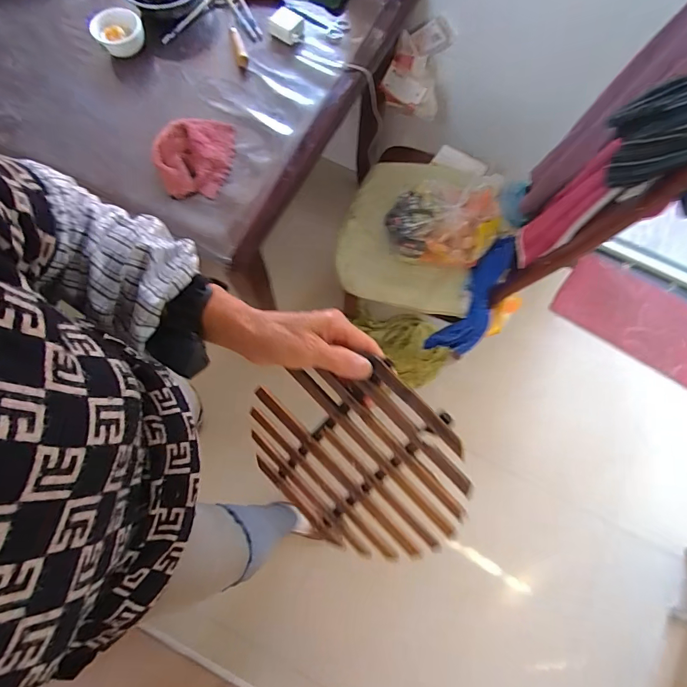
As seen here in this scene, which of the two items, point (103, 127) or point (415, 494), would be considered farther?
point (103, 127)

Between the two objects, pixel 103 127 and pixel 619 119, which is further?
pixel 103 127

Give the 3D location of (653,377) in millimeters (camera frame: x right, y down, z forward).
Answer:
(1165, 127, 1541)

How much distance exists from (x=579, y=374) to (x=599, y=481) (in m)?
0.376

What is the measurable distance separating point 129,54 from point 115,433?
3.038ft

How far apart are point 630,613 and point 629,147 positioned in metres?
1.579

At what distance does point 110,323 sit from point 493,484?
53.79 inches

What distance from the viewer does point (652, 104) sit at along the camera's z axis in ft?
1.825

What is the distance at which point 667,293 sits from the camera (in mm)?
1631

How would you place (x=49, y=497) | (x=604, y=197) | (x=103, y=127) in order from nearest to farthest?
(x=49, y=497) < (x=604, y=197) < (x=103, y=127)

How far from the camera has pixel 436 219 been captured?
40.73 inches

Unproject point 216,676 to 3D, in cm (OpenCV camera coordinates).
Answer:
(-37.1, 97.3, 119.8)

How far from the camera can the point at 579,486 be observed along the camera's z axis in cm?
139.4

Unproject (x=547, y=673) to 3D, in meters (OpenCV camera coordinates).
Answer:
(0.754, 1.220, 1.516)

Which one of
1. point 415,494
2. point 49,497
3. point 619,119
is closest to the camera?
point 49,497

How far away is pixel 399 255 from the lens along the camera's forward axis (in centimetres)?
105.3

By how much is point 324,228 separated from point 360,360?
1.403m

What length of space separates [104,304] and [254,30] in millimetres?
840

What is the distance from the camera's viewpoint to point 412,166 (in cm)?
120.3

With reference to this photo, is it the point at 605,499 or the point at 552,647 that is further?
the point at 552,647

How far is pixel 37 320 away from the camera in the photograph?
0.240m

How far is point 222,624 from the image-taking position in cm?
125.7

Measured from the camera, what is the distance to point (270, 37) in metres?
0.887
